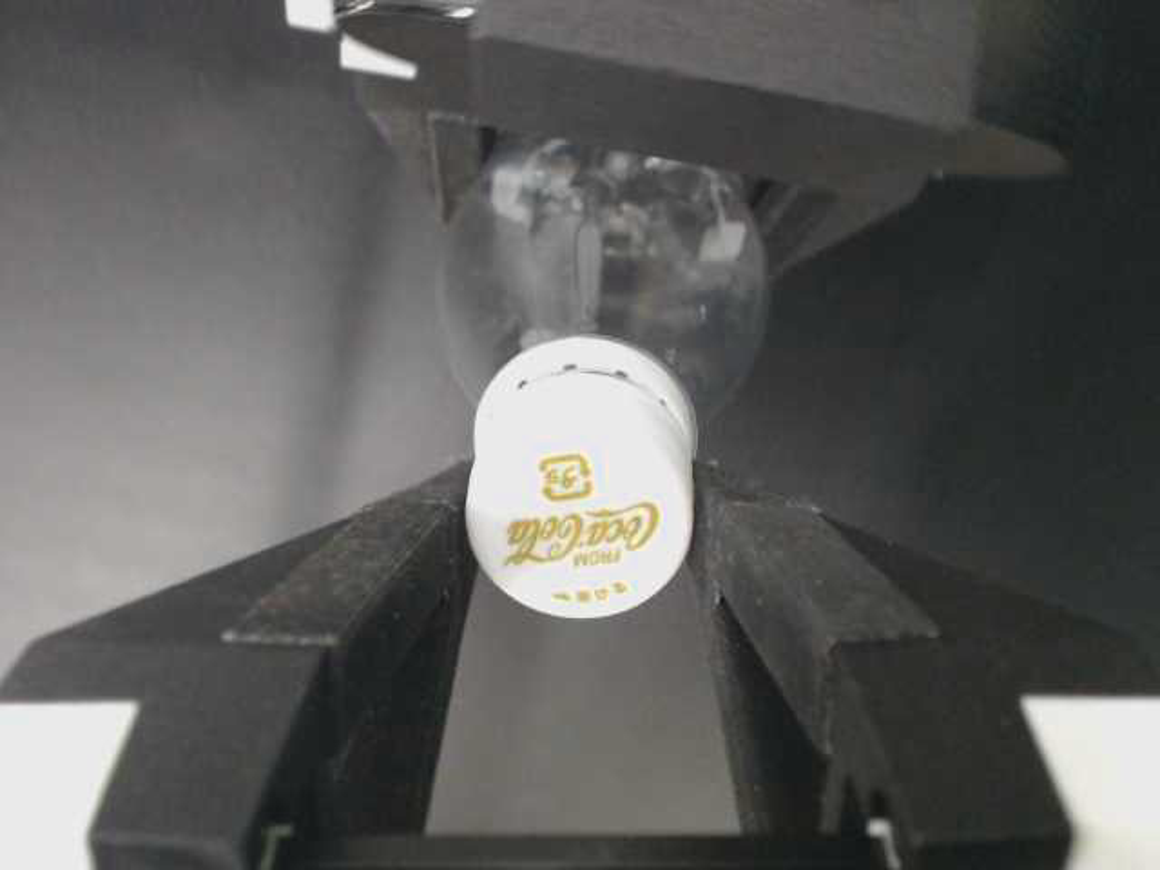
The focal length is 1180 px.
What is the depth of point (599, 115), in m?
0.144
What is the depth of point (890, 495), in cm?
36.8
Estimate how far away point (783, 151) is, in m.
0.148
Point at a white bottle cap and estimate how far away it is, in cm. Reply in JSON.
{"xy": [586, 425], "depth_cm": 13.9}
